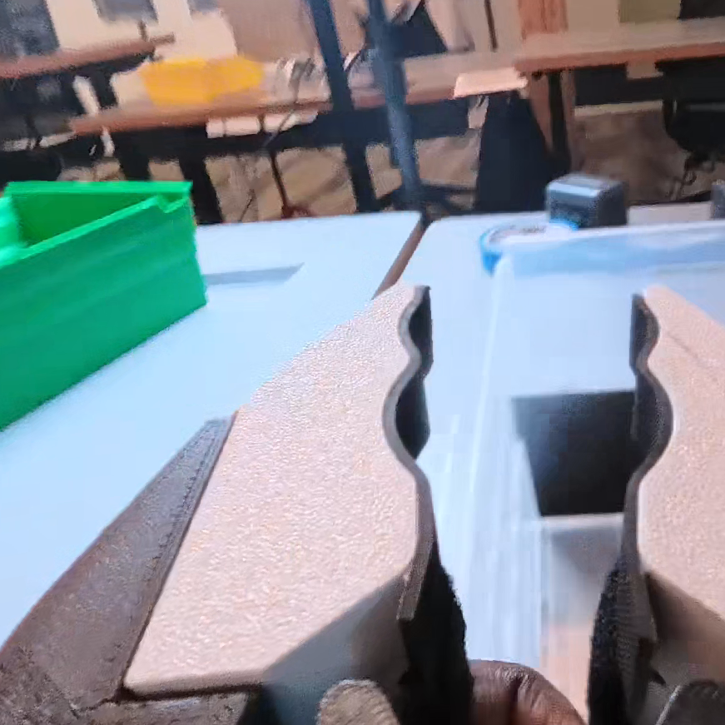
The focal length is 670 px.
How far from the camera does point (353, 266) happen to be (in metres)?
0.67

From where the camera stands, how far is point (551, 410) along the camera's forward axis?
29.0cm

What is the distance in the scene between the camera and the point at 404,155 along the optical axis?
0.82 m

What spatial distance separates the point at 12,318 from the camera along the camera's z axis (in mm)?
497

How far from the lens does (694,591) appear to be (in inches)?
2.47

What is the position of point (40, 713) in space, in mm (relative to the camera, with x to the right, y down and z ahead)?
(-26, 31, 69)

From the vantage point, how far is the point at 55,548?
390 mm

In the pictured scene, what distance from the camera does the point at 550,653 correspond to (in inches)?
10.36

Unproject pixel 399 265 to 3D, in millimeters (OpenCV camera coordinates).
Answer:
(44, -96, 666)

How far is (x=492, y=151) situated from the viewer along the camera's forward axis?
84.65 inches

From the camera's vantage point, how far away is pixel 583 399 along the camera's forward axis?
28.1 centimetres
